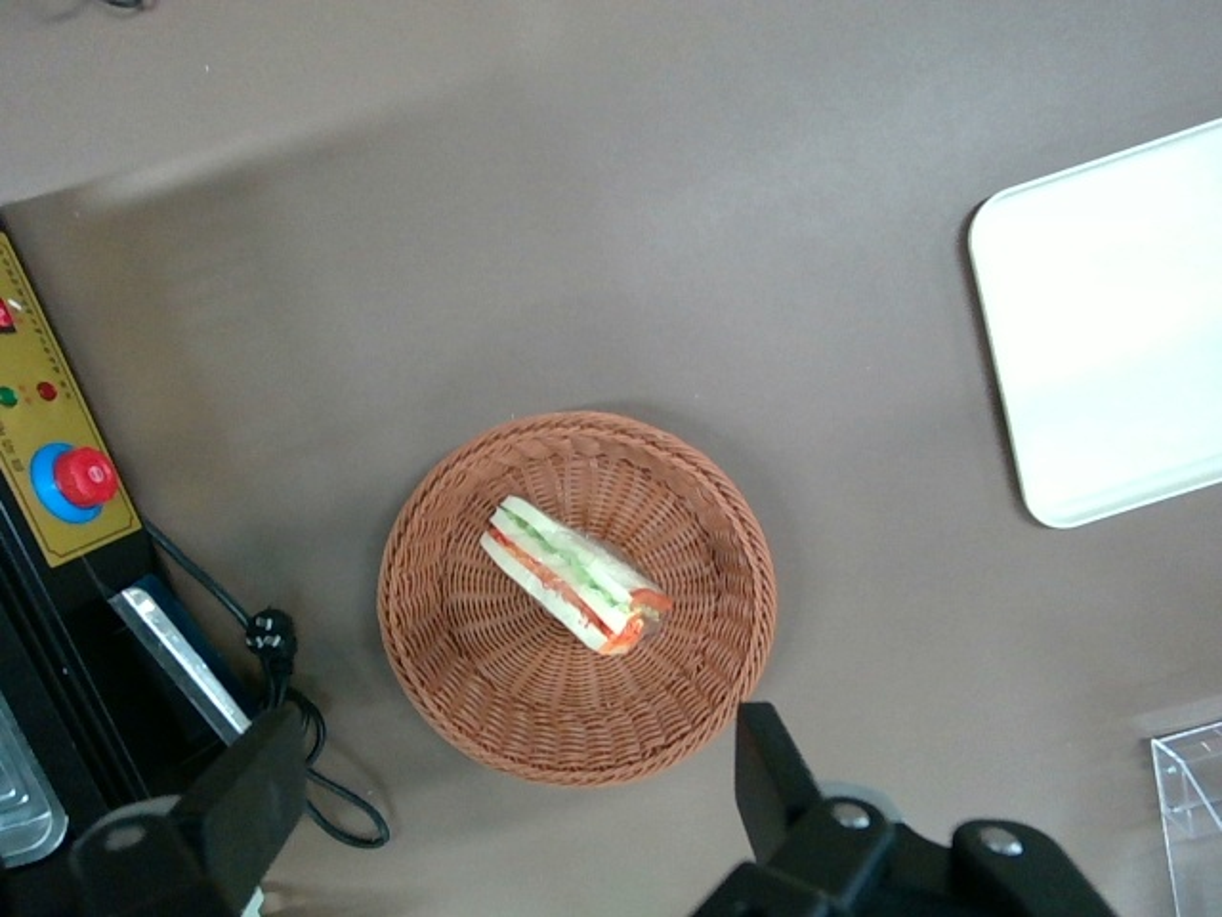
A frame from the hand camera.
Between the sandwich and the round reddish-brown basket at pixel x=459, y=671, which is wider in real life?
The round reddish-brown basket.
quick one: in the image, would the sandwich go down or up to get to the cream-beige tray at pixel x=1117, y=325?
Up.
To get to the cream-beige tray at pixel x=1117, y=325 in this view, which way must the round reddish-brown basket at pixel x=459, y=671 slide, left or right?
Right.
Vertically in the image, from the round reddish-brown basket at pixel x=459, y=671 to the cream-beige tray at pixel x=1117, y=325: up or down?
Up.
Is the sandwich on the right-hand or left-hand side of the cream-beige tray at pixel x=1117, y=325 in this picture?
Left.
